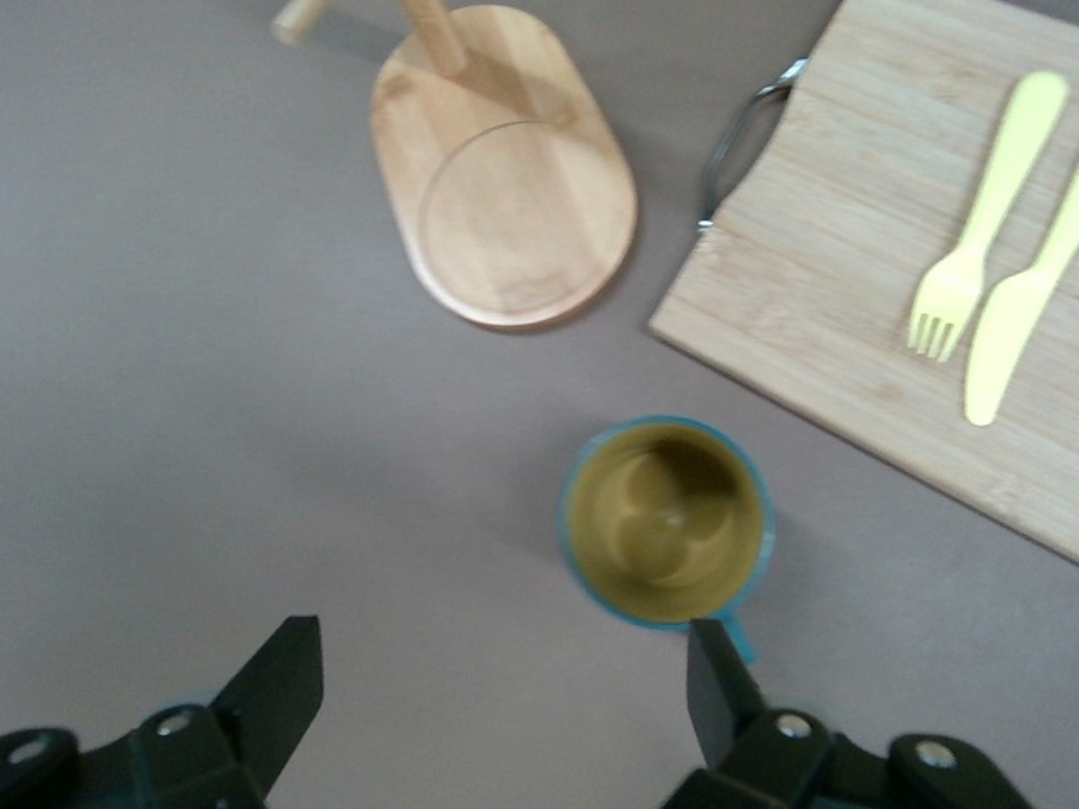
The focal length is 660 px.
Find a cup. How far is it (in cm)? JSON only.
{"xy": [665, 509], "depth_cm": 31.6}
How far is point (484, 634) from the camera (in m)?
0.356
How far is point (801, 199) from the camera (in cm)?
34.4
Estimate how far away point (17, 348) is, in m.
0.456
